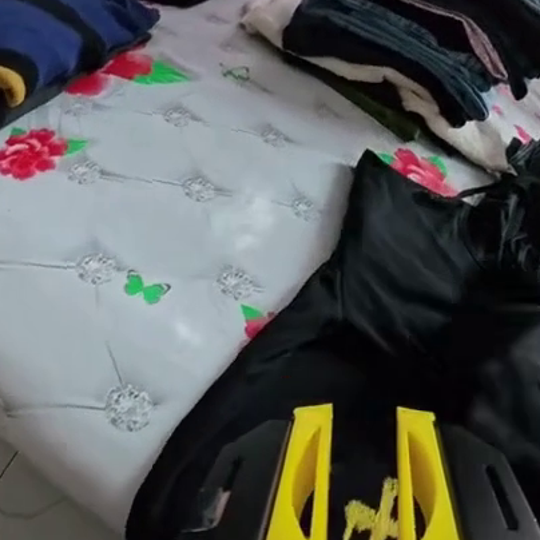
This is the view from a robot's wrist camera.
1. does the spot at (x=293, y=157) sit further than 23 cm away from the lens
A: Yes
B: No
A
2. How much distance separates the camera from the spot at (x=134, y=233)?
A: 90.4 cm
B: 41.6 cm
C: 19.1 cm
D: 8.8 cm
B
3. How far from the camera would you say the spot at (x=166, y=112) is?
A: 54.7 cm
B: 37.0 cm
A
4. Guess how far the spot at (x=139, y=488) is from the lens.
A: 117.8 cm
B: 27.0 cm
C: 245.8 cm
D: 56.4 cm
B
5. whether the spot at (x=185, y=270) is farther from the viewer than the spot at (x=356, y=520)
A: No
B: Yes
B
